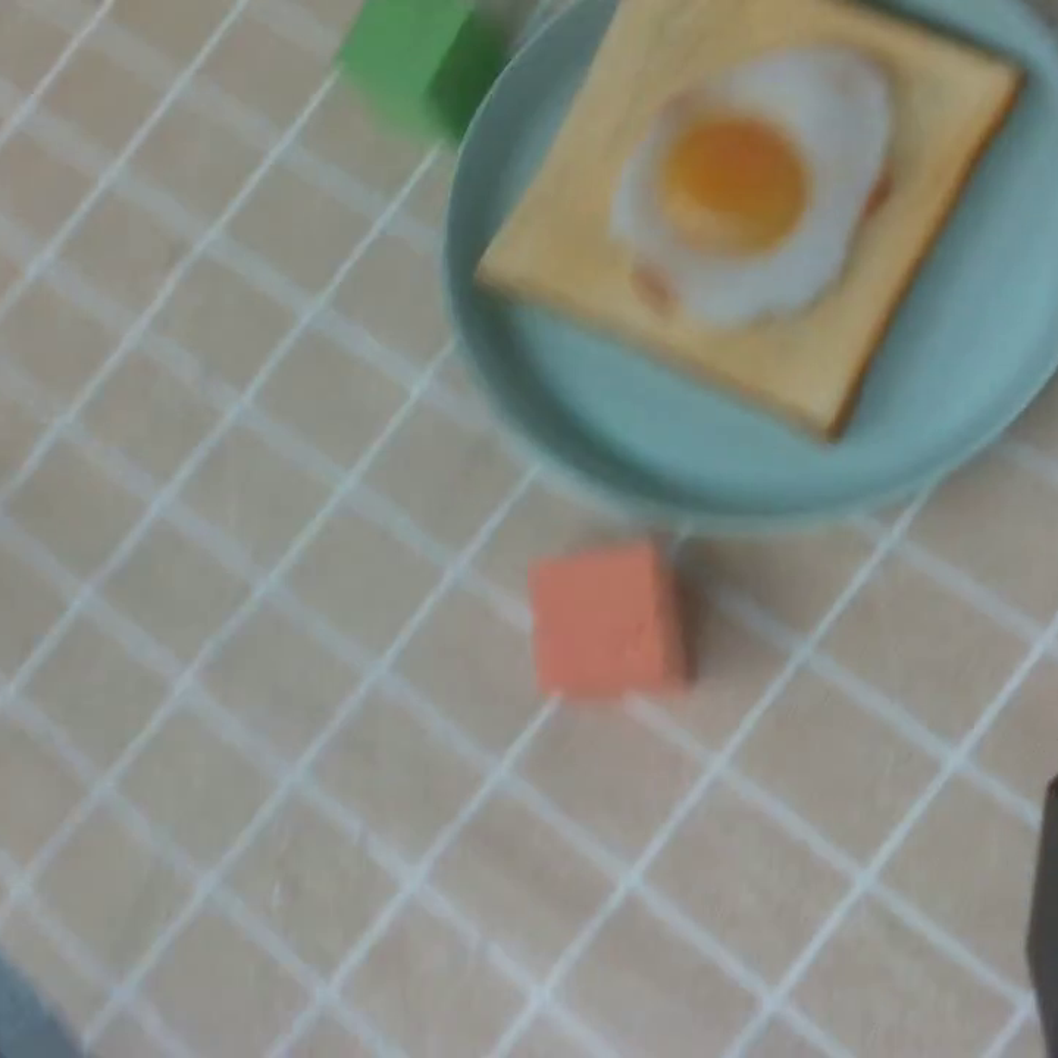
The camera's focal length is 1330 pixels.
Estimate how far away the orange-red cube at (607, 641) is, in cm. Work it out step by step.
Actual size ≈ 3.9 cm
Endpoints: (594, 551), (616, 695)
Size in the image = √((616 - 594)² + (695 - 551)²) = 146 px
Distance from the camera = focal length · actual size / size in the image = 1330 · 3.9 / 146 = 35.5 cm
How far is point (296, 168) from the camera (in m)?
0.45
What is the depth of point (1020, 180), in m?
0.38
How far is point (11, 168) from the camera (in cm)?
48.0
